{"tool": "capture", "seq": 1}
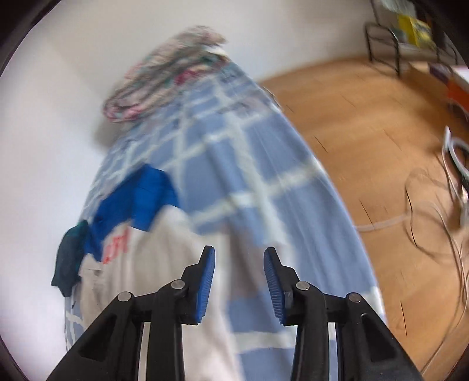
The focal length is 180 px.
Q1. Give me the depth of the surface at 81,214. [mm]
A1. 709

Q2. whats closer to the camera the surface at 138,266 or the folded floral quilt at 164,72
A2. surface at 138,266

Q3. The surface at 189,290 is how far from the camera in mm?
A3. 73

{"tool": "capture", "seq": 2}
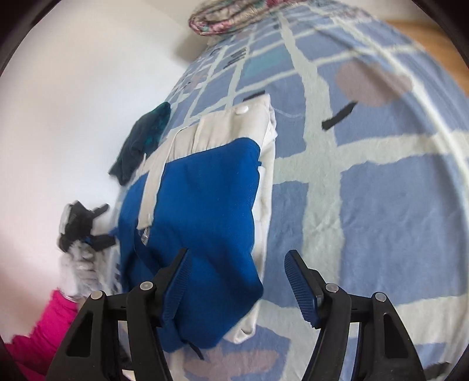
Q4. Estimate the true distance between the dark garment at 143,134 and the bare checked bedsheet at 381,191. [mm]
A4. 570

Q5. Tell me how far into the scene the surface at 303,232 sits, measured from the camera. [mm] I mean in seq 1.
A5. 208

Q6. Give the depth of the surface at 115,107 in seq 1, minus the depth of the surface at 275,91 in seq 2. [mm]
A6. 496

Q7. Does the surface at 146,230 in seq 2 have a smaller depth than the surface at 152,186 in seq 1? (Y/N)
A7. Y

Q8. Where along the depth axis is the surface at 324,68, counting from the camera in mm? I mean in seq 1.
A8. 982

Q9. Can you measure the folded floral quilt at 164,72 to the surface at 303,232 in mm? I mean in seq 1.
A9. 957

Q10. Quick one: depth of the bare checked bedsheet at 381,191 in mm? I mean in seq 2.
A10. 109

